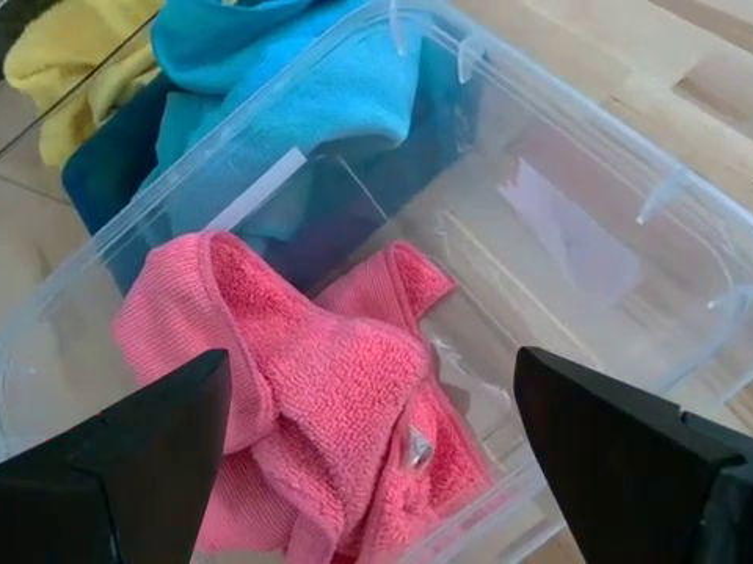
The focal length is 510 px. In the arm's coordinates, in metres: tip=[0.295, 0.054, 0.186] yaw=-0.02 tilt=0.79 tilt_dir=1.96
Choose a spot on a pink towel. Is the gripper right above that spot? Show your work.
Pink towel: at (330, 492)
Where the gripper would land: (483, 430)
Offset right in the picture: about -0.052 m
Offset up in the picture: about -0.029 m
Picture right, in the arm's axes = (cos(yaw), sin(yaw)) = (cos(-0.02), sin(-0.02)) = (1.000, -0.020)
Picture up, in the arm's axes = (-sin(yaw), cos(yaw)) = (0.020, 1.000)
Move = offset right * picture right + offset up * picture up = -0.052 * (1.000, -0.020) + (-0.029) * (0.020, 1.000) = (-0.053, -0.028) m
Target = tip + move = (0.295, 0.054) + (-0.053, -0.028) = (0.242, 0.026) m
Length of the move = sqrt((-0.053)^2 + (-0.028)^2) = 0.060 m
Lined up (within 0.02 m)? 0.060 >= 0.02, so no
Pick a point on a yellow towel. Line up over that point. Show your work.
Yellow towel: at (65, 44)
Where the gripper would land: (483, 430)
Offset right in the picture: about -0.267 m
Offset up in the picture: about 0.282 m
Picture right, in the arm's axes = (cos(yaw), sin(yaw)) = (cos(-0.02), sin(-0.02)) = (1.000, -0.020)
Picture up, in the arm's axes = (-sin(yaw), cos(yaw)) = (0.020, 1.000)
Move = offset right * picture right + offset up * picture up = -0.267 * (1.000, -0.020) + 0.282 * (0.020, 1.000) = (-0.261, 0.287) m
Target = tip + move = (0.295, 0.054) + (-0.261, 0.287) = (0.034, 0.341) m
Length of the move = sqrt((-0.261)^2 + 0.287^2) = 0.388 m
Already lined up (within 0.02 m)? 0.388 >= 0.02, so no
